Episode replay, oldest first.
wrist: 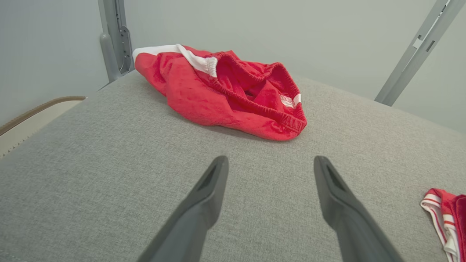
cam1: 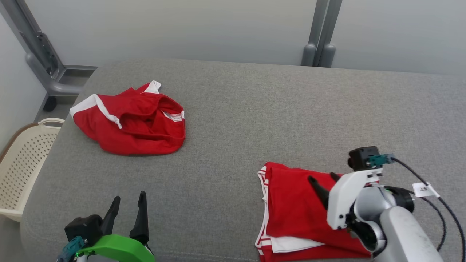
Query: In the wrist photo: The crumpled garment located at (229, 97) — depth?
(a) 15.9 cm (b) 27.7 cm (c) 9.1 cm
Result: (b)
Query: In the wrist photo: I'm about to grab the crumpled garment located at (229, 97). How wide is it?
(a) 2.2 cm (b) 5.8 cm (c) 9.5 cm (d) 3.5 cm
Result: (c)
